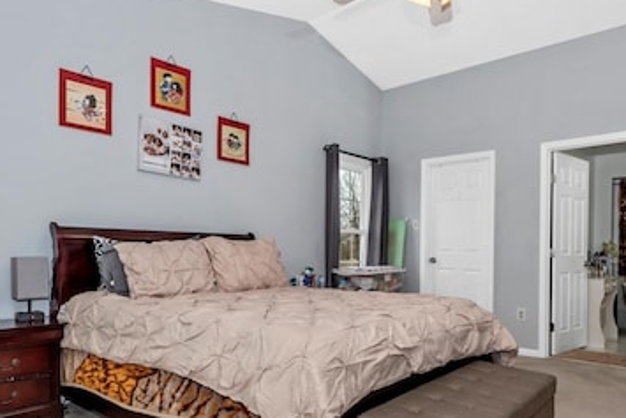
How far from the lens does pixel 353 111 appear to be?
18.5 feet

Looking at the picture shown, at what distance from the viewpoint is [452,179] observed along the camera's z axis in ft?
17.6

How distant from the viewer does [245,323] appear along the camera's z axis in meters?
2.02

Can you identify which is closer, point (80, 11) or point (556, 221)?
point (80, 11)

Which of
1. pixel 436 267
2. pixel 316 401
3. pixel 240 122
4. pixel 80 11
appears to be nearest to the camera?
pixel 316 401

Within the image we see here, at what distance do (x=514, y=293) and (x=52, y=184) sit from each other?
404 cm

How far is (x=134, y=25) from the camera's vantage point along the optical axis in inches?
154

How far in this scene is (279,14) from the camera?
4838 millimetres

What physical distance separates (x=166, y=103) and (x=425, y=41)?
8.58 ft

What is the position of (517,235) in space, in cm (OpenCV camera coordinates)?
(202, 27, 474)

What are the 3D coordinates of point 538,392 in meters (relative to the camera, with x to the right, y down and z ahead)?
(0.98, 0.80, 2.03)

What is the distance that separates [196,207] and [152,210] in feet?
1.26

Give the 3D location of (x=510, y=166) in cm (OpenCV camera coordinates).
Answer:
(197, -41, 486)

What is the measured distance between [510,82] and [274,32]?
234 centimetres

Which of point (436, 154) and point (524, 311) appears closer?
point (524, 311)

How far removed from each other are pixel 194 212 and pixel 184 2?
5.46 ft

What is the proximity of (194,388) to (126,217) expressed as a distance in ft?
6.53

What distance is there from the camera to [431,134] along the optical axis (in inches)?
218

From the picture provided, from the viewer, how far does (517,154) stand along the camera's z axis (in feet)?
15.8

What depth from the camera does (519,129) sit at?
4.82 metres

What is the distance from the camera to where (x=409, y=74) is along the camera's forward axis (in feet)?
18.4

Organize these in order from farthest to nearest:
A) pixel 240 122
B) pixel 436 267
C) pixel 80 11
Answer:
pixel 436 267, pixel 240 122, pixel 80 11

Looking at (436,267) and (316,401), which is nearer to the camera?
(316,401)
